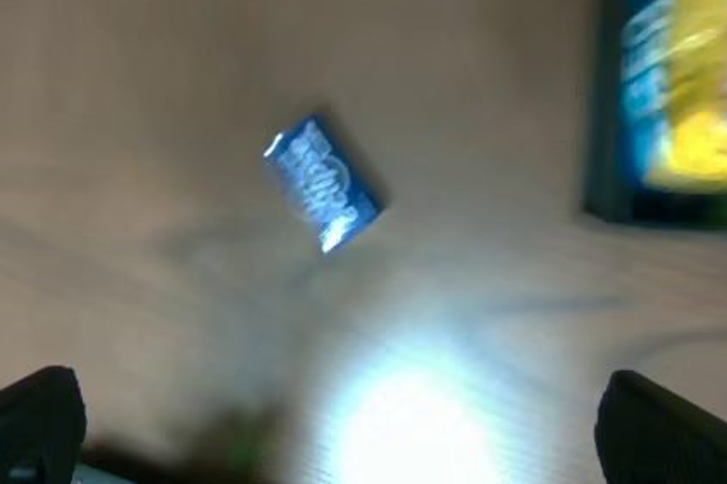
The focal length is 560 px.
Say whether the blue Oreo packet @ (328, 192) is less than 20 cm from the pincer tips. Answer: no
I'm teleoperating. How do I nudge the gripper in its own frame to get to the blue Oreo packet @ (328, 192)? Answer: 0.4 cm to the left, then 7.3 cm down, then 24.0 cm forward
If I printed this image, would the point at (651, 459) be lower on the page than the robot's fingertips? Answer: yes
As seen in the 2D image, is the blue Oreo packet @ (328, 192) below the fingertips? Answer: no
